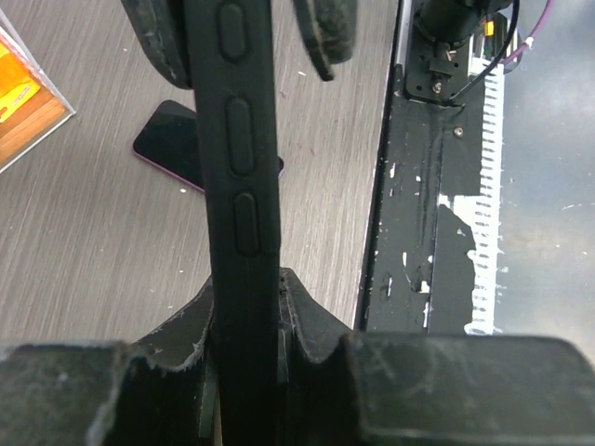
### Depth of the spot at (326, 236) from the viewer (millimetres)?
410 mm

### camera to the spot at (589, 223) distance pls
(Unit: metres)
0.458 m

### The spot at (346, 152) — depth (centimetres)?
43.4 cm

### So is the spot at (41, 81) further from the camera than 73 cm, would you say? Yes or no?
no

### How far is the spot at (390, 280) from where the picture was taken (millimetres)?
410 mm

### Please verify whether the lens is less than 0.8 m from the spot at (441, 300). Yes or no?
yes

